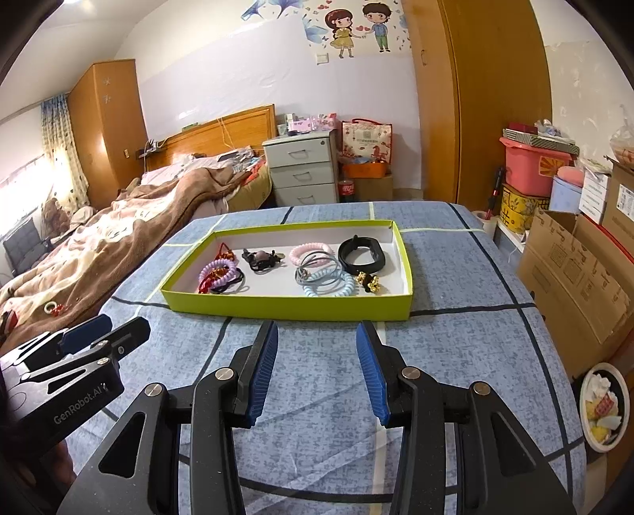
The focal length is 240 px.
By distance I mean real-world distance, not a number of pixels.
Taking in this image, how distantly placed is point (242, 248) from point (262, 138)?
1.545 meters

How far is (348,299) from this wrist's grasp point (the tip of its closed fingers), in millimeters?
79

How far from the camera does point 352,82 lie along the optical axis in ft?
4.409

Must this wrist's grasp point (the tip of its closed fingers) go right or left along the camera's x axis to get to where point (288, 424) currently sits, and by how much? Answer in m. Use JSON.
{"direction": "left", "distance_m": 0.020}

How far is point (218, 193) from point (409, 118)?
1.378m

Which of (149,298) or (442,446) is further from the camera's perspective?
(149,298)

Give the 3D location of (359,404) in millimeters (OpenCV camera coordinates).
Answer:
(32, 100, 154)

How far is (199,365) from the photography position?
19.6cm

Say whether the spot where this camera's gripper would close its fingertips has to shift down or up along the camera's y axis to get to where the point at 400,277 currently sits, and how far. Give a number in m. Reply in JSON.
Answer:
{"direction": "up", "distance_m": 0.024}

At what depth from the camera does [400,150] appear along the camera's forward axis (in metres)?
1.559

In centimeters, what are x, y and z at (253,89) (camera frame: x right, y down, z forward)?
(-47.6, -135.7, 147.4)

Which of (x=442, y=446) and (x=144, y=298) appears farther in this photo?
(x=144, y=298)

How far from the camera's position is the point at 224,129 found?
1.599 meters

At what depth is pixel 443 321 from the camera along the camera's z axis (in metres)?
0.200

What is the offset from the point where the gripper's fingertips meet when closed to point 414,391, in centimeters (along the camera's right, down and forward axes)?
(3.1, 0.4, -6.2)

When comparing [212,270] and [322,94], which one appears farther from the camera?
[322,94]

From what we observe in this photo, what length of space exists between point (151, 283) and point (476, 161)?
3.813ft

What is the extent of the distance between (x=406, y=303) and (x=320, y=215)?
25.9 cm

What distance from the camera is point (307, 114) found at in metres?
1.538

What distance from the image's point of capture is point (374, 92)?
1358 mm

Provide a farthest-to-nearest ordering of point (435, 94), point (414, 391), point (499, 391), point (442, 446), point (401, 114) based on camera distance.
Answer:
1. point (401, 114)
2. point (435, 94)
3. point (499, 391)
4. point (414, 391)
5. point (442, 446)

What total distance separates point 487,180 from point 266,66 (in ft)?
5.511

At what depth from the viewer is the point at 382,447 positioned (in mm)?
123

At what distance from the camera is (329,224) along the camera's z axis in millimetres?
329

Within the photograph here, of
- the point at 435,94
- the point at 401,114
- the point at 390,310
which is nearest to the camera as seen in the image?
the point at 390,310

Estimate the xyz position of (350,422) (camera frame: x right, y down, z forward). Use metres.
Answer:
(0.024, 0.108, 0.143)

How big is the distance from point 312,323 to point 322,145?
1.234 metres
